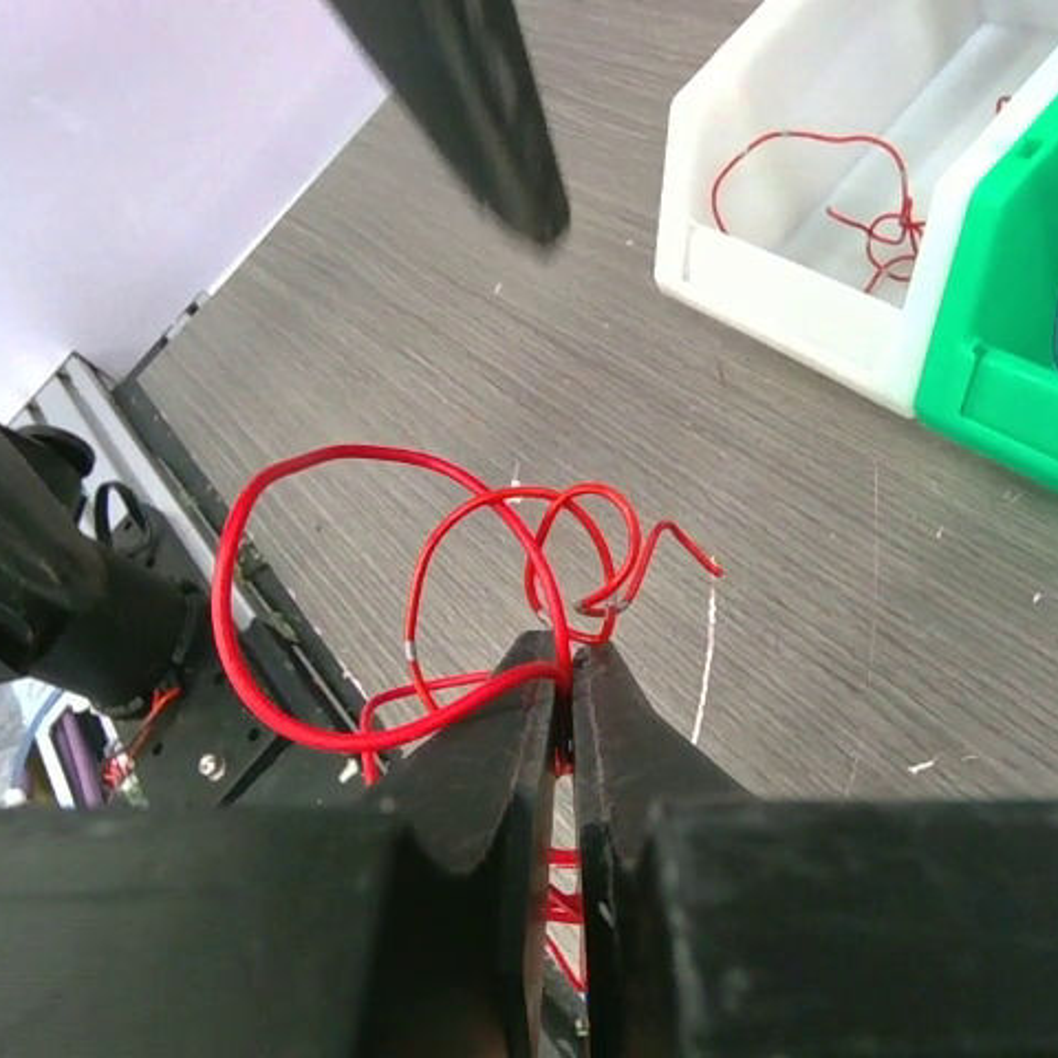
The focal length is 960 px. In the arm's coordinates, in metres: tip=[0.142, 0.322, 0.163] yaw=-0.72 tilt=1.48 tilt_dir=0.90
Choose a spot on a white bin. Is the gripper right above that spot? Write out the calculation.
White bin: at (898, 71)
Where the gripper would land: (837, 877)
Gap right in the picture: about 0.077 m
Gap up in the picture: about 0.283 m
Picture right, in the arm's axes = (cos(yaw), sin(yaw)) = (cos(-0.72), sin(-0.72)) = (0.752, -0.659)
Picture up, in the arm's axes = (-sin(yaw), cos(yaw)) = (0.659, 0.752)
Move = gap right * picture right + gap up * picture up = 0.077 * (0.752, -0.659) + 0.283 * (0.659, 0.752) = (0.244, 0.162) m
Goal = tip + move = (0.142, 0.322) + (0.244, 0.162) = (0.386, 0.484) m
Length of the move = sqrt(0.244^2 + 0.162^2) = 0.293 m
Lined up (within 0.02 m)? 0.293 >= 0.02, so no
